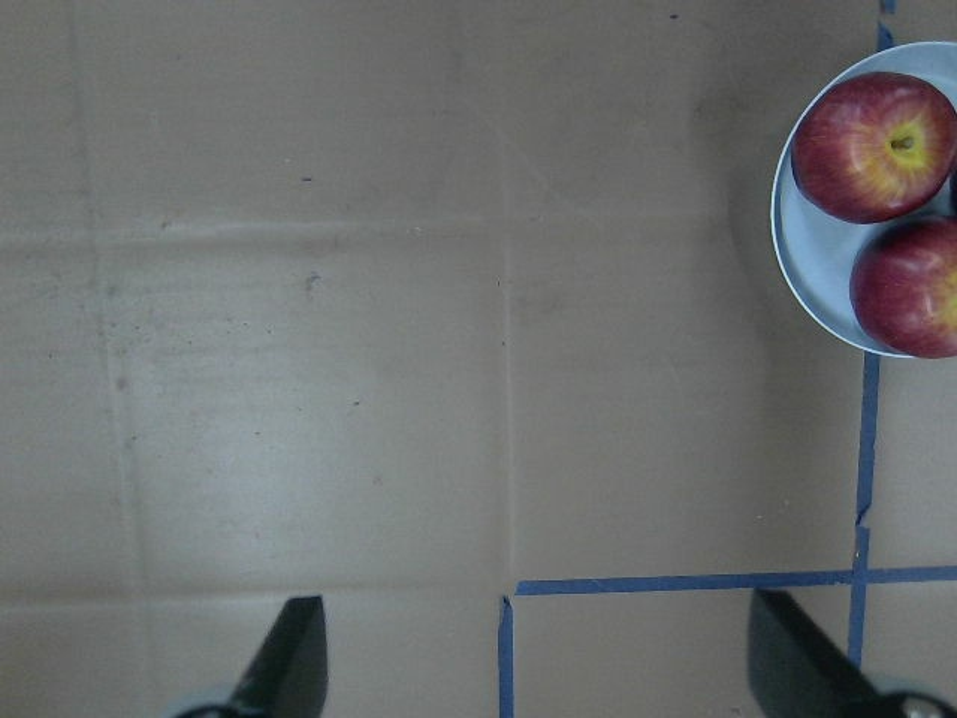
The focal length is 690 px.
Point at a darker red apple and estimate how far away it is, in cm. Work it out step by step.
Pixel: (875, 142)
Edges: (874, 72), (874, 222)
Apparent span = 222 − 72 = 150 px
Physical span ≈ 7.6 cm
Distance from the camera = focal length × physical span ÷ apparent span = 690 × 7.6 ÷ 150 = 35.0 cm
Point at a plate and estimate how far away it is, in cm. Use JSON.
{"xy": [818, 246], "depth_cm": 41.9}
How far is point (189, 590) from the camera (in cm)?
45.3
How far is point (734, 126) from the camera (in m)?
0.415
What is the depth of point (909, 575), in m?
0.457
